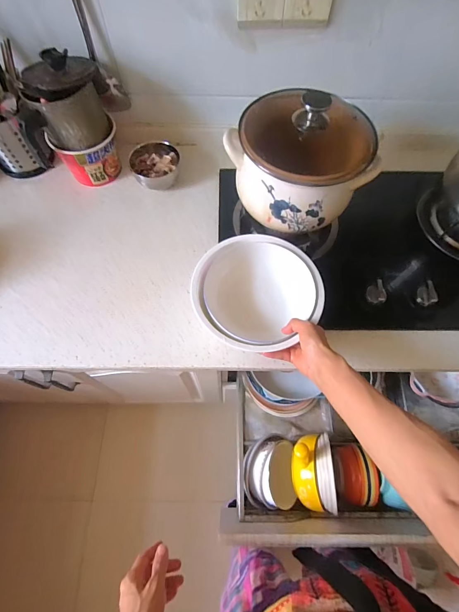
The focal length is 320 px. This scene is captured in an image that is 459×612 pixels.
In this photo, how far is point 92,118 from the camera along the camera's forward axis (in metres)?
0.656

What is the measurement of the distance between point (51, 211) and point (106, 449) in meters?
0.947

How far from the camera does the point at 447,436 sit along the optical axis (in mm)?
862

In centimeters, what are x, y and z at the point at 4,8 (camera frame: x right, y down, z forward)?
(-41.8, -55.2, 60.0)

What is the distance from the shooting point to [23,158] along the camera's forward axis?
74.2cm

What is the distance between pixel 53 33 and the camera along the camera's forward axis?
2.088ft

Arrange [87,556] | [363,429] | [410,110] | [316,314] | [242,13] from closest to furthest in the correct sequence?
[363,429], [316,314], [242,13], [410,110], [87,556]

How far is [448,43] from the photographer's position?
2.162 feet

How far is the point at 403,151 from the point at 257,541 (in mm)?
949

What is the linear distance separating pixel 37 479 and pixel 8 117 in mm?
1226

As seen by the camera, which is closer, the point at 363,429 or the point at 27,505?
the point at 363,429

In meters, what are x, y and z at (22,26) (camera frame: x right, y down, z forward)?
(-0.399, -0.537, 0.621)

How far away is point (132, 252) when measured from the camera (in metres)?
0.697

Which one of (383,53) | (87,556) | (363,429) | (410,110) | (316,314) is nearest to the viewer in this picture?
(363,429)

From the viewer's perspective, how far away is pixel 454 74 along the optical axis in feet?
2.326

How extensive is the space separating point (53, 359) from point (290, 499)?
22.91 inches

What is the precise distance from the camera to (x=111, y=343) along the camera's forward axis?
618 mm

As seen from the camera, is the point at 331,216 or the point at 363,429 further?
the point at 331,216

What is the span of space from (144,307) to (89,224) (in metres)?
0.256

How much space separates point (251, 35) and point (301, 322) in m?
0.581

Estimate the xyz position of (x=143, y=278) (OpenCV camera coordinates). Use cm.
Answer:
(-18.0, -5.7, 67.5)

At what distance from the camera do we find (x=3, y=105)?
0.645m

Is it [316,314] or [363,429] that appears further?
[316,314]
